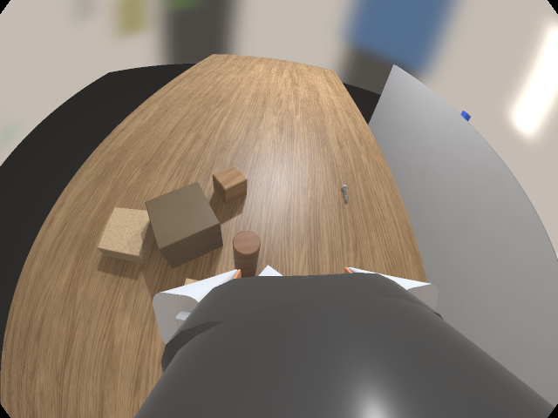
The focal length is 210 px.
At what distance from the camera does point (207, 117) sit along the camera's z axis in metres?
0.393

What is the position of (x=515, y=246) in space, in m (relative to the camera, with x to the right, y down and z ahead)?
(0.504, 0.081, 0.240)

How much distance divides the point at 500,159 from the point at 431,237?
1.065 feet

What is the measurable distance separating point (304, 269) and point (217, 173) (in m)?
0.155

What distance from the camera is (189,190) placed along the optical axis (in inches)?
8.34

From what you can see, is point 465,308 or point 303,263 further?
point 465,308

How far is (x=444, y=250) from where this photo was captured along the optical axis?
1.559 feet

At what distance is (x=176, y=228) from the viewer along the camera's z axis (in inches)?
7.16

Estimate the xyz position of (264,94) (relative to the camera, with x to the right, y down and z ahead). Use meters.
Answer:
(-0.038, -0.304, 0.504)

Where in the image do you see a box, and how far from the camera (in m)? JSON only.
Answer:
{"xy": [184, 225], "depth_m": 0.186}

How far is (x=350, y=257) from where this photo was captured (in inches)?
9.65

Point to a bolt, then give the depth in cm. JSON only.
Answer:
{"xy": [344, 192], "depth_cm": 30.6}

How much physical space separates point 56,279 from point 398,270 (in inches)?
17.69

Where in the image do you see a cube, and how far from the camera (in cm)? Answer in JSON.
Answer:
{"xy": [229, 185], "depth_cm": 24.4}

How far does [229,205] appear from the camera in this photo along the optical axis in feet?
0.871

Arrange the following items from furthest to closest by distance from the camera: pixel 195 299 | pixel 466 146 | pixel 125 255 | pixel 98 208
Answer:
1. pixel 466 146
2. pixel 98 208
3. pixel 125 255
4. pixel 195 299

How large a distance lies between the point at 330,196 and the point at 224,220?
0.155 meters

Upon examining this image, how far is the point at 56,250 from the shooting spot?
0.561ft

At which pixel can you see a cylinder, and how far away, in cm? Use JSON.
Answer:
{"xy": [246, 252], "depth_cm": 16.1}

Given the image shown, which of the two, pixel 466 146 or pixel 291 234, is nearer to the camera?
pixel 291 234

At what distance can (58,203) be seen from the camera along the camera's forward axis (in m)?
0.212
